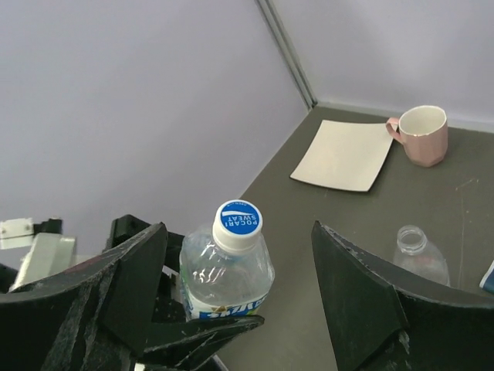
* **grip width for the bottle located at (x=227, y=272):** 65 mm
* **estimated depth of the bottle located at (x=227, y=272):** 208 mm
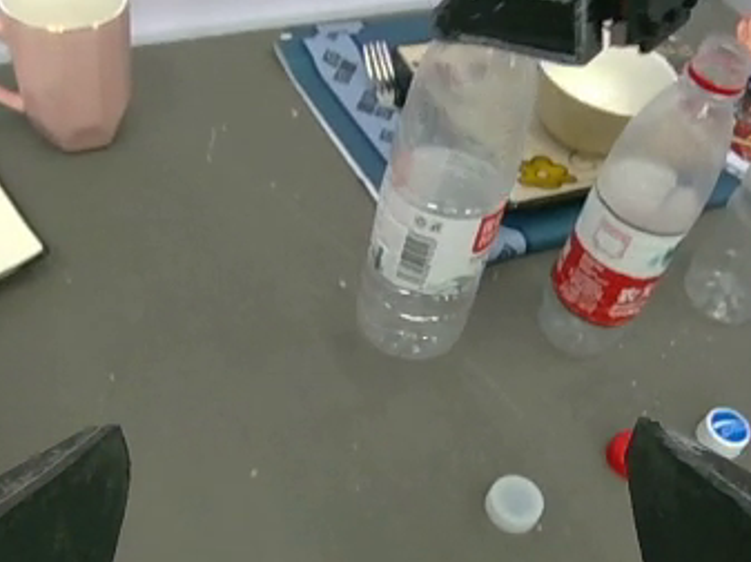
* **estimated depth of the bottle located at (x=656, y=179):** 481 mm
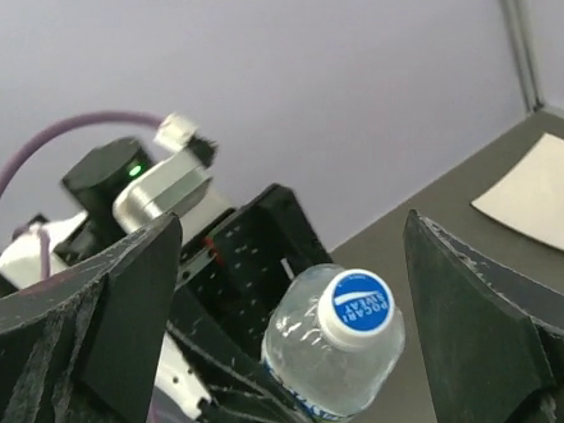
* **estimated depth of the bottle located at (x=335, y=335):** 214 mm
